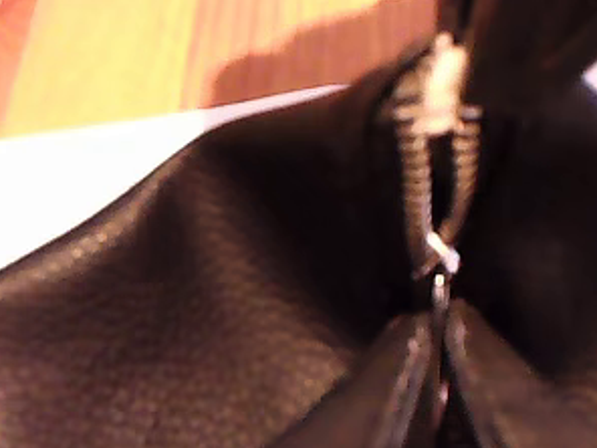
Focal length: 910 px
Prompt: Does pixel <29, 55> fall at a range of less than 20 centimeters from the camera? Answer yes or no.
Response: no

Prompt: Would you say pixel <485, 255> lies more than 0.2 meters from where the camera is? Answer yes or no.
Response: no

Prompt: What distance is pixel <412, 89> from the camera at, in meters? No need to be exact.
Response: roughly 0.11 meters

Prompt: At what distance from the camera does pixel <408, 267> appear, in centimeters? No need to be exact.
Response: roughly 12 centimeters

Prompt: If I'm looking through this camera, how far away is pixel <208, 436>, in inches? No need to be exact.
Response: roughly 5 inches

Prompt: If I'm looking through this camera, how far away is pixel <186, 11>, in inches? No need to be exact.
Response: roughly 11 inches

